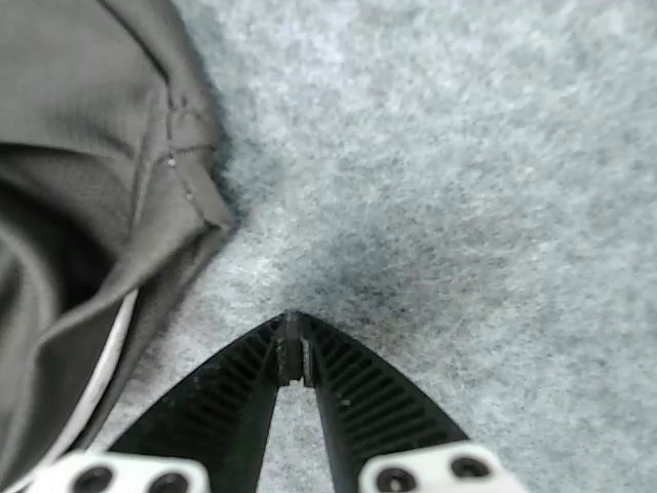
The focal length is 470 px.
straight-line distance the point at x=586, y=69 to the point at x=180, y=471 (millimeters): 98
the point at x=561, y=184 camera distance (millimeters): 97
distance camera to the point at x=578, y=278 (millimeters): 106
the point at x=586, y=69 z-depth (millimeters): 86
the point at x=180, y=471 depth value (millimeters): 71
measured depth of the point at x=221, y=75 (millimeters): 90
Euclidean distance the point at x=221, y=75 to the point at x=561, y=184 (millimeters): 72
